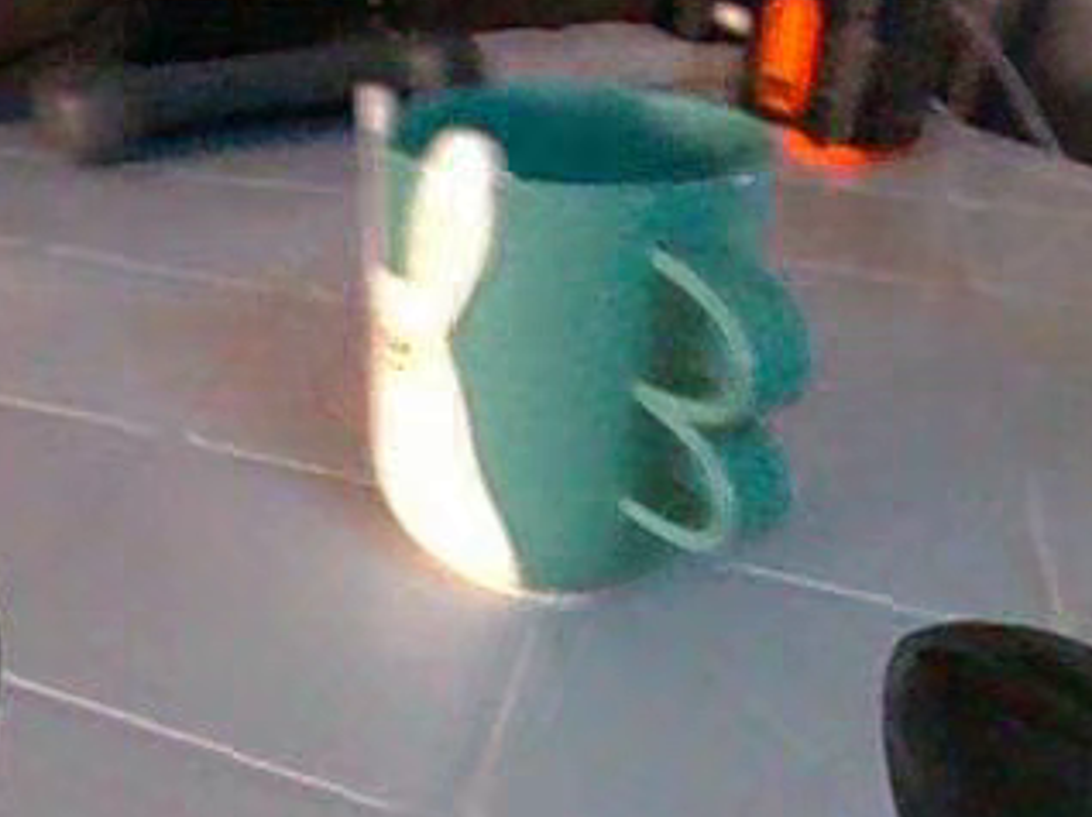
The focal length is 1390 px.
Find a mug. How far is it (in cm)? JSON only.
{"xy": [592, 341], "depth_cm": 25.3}
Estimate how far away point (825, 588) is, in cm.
30.2
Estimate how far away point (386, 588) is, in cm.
30.3
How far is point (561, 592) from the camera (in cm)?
29.2
